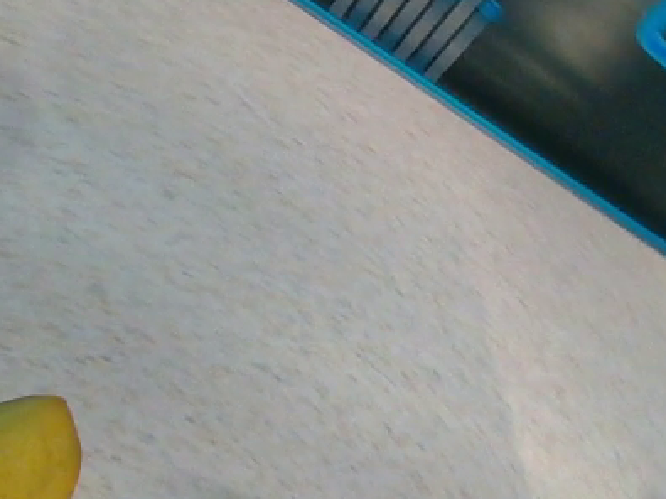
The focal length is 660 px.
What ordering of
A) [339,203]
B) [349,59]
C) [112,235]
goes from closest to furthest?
1. [112,235]
2. [339,203]
3. [349,59]

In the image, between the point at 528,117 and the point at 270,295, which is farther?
the point at 528,117

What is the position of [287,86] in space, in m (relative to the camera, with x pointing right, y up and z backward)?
(-0.035, 0.128, -0.512)

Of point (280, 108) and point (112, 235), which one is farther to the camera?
point (280, 108)

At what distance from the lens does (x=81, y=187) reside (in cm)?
38.8

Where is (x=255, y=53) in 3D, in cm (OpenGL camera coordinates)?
(-6.1, 15.5, -51.2)

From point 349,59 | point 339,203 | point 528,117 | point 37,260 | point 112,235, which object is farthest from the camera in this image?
point 528,117

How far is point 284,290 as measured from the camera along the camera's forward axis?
0.42 m

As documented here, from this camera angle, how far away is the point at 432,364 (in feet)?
1.48

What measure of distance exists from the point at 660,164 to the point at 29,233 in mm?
578

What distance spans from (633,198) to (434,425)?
0.40 meters

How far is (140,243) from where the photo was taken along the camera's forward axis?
1.279 ft

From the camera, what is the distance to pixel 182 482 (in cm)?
34.1

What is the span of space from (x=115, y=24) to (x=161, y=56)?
3.7 cm

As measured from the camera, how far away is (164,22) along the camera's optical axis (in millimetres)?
481

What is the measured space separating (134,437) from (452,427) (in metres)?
0.20

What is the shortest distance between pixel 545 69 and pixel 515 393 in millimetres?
309

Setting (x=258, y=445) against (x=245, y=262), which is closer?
(x=258, y=445)

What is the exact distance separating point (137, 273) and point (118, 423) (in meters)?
0.08

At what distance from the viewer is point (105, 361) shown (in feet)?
1.15

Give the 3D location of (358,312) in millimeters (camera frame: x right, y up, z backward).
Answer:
(18, -41, -442)

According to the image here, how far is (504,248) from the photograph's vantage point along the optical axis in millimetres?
548

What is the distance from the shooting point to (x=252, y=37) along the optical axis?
20.42 inches
